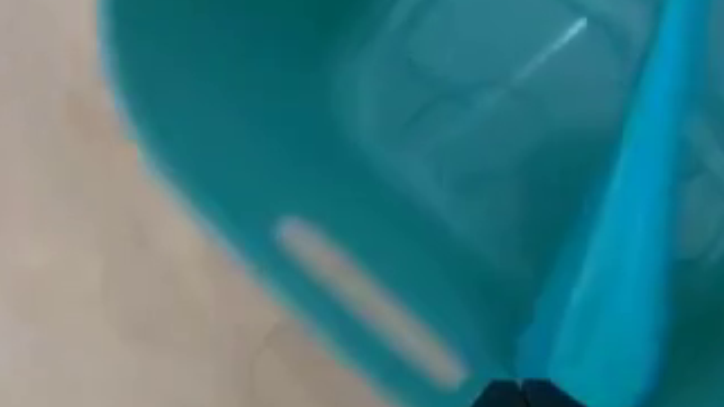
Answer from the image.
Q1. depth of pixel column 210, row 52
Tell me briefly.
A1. The z-distance from the camera to pixel column 210, row 52 is 156 mm.

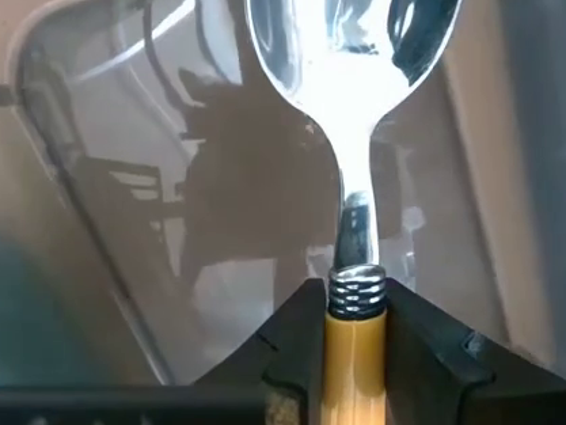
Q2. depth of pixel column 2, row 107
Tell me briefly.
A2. The z-distance from the camera to pixel column 2, row 107 is 126 mm.

